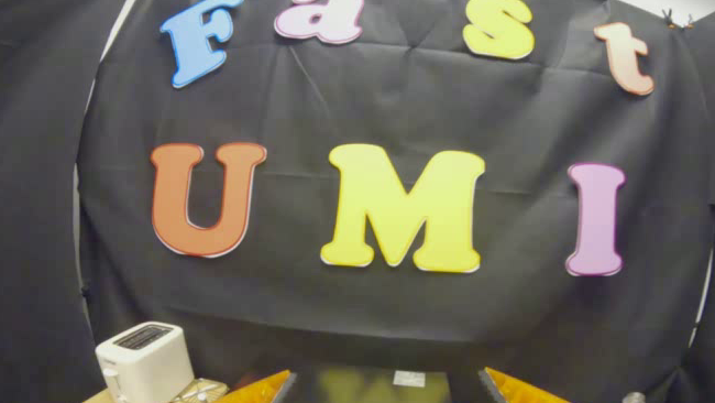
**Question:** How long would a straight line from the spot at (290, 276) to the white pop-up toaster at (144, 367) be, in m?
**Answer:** 0.400m.

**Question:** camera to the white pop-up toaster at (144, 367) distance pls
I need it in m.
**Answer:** 0.508m.

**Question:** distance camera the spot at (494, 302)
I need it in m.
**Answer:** 0.706m.

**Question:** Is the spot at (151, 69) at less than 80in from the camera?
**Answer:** Yes.

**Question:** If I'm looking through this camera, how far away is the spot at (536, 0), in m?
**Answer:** 0.754m.

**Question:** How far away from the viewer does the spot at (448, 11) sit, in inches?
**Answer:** 31.4in.

